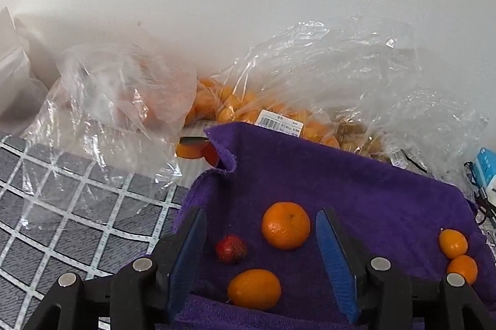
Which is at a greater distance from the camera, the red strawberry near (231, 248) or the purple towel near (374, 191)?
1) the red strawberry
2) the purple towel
2)
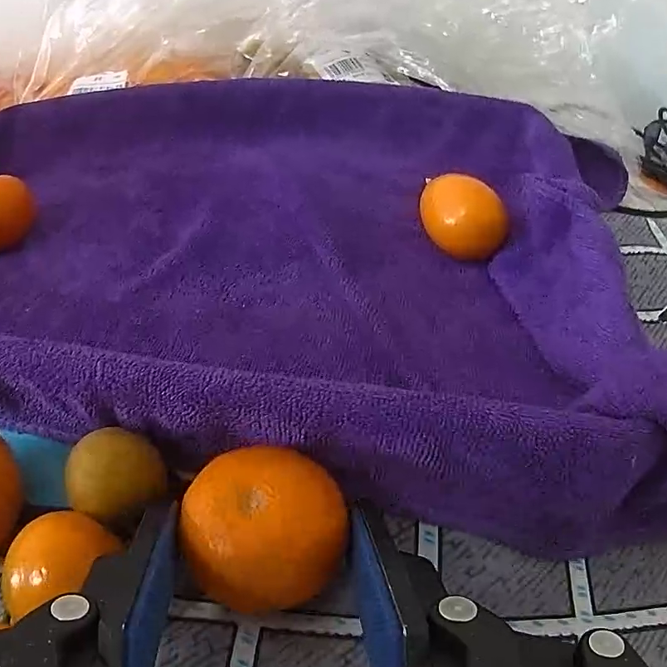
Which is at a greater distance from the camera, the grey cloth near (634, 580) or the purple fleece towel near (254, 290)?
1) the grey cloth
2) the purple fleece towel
2)
